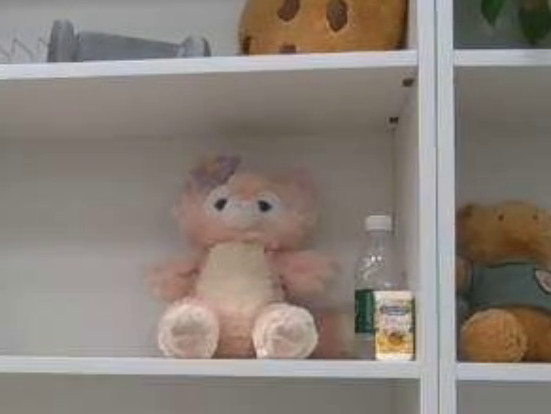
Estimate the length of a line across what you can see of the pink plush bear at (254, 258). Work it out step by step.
Actual size ≈ 18.7 cm
Edge pixels: (182, 258), (327, 258)
Size in pixels = 327 - 182 = 145 px
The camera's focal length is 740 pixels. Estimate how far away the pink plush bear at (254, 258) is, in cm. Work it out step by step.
Depth = focal length * actual size / size in pixels = 740 * 18.7 / 145 = 95.4 cm
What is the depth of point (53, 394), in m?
1.082
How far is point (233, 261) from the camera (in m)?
0.936
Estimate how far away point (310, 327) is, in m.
0.842
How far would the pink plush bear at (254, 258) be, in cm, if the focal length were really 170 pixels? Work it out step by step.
Depth = focal length * actual size / size in pixels = 170 * 18.7 / 145 = 21.9 cm
